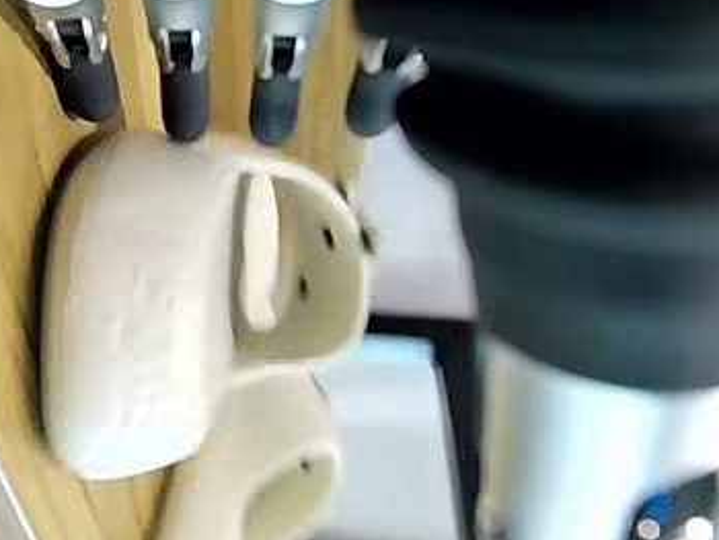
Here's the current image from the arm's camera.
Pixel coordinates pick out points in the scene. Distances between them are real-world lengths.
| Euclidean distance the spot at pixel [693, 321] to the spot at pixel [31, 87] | 7 in |
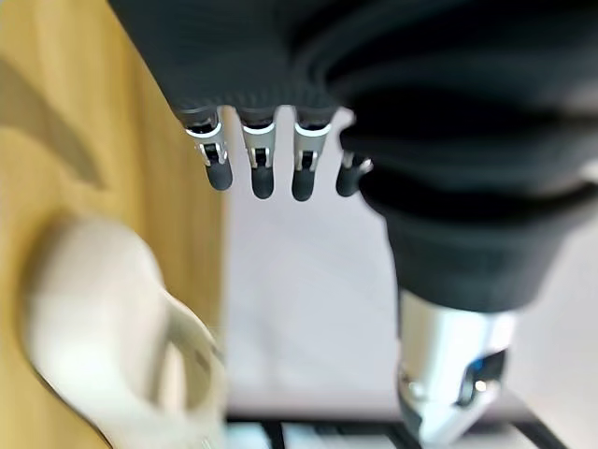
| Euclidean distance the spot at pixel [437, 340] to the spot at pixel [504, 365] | 1 in |
